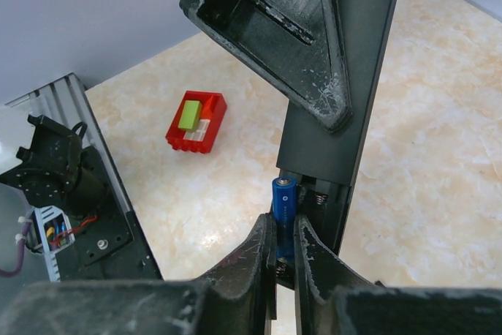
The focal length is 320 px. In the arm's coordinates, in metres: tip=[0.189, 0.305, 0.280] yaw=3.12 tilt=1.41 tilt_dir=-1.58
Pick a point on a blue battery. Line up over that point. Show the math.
Blue battery: at (283, 184)
Going straight down, the gripper lands at: (285, 221)
Offset right in the image: about 0.001 m
Offset up in the image: about 0.008 m
Image right, in the arm's axes = (cos(yaw), sin(yaw)) = (cos(3.12), sin(3.12)) = (-1.000, 0.022)
Image up, in the arm's axes = (-sin(yaw), cos(yaw)) = (-0.022, -1.000)
Move = offset right * image right + offset up * image up = 0.001 * (-1.000, 0.022) + 0.008 * (-0.022, -1.000) = (-0.001, -0.008) m
Goal = tip + move = (0.189, 0.305) + (-0.001, -0.008) = (0.188, 0.297) m
Distance to move = sqrt((-0.001)^2 + (-0.008)^2) = 0.008 m
Lined up before moving (within 0.02 m)? 0.008 < 0.02, so yes
